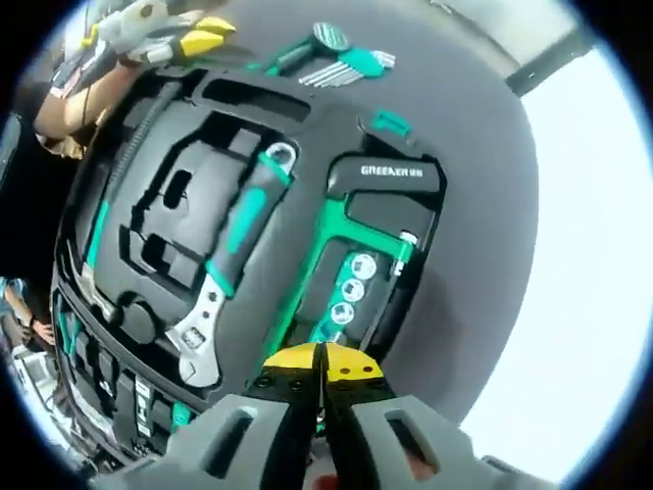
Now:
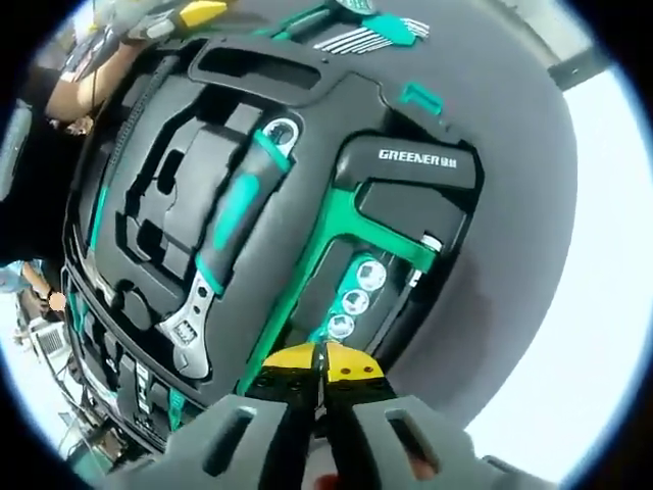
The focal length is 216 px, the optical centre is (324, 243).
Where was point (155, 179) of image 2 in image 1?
[161, 195]
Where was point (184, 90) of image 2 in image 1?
[189, 115]
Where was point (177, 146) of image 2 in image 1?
[183, 166]
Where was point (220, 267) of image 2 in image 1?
[232, 271]
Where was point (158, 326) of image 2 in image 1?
[162, 337]
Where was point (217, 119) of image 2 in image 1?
[220, 143]
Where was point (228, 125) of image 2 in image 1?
[231, 148]
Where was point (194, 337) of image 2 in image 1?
[202, 342]
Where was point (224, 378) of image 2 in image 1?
[233, 382]
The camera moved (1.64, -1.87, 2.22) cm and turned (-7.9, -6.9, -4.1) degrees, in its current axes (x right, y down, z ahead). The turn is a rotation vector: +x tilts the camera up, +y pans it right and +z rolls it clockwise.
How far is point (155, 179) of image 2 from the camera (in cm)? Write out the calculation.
In image 1: (161, 195)
Lens distortion: too large to triangulate
Depth by eye ~ 12.1 cm
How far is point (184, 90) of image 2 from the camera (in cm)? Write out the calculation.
In image 1: (189, 115)
Lens distortion: too large to triangulate
Depth by eye ~ 10.5 cm
